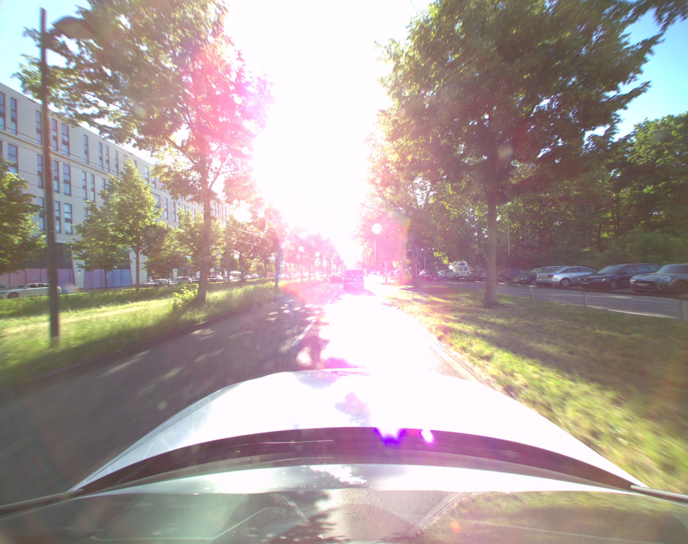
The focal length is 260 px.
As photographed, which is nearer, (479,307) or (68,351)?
(68,351)

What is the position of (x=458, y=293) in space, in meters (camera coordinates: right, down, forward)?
(5.90, 1.21, 13.93)

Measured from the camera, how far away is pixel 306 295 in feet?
57.3

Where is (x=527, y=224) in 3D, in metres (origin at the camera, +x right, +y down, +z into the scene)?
(28.24, -7.13, 40.64)

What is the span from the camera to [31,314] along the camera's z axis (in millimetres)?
11279

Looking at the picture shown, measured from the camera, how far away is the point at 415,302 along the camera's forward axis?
454 inches

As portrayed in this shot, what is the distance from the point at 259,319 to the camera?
8.49m

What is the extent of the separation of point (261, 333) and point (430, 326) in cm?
439

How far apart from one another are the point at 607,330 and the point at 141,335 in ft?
32.8

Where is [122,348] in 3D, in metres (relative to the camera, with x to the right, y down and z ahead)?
(-4.34, 1.48, 4.94)

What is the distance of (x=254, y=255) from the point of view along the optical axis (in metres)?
47.3

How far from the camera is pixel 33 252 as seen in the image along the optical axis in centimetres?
2093

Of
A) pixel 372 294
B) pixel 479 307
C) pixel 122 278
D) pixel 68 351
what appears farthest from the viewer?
pixel 122 278

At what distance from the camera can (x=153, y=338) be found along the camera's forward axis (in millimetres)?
5709

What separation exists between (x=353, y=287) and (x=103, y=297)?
1668cm

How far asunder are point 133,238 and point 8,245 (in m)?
10.6

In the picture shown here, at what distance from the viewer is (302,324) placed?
7643 mm

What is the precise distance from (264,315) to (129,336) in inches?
168

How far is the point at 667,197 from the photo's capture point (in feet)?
118

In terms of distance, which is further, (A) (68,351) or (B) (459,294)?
(B) (459,294)

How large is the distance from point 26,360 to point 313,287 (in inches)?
897

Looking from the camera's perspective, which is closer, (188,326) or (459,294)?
(188,326)

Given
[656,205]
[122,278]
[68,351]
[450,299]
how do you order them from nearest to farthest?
[68,351]
[450,299]
[656,205]
[122,278]
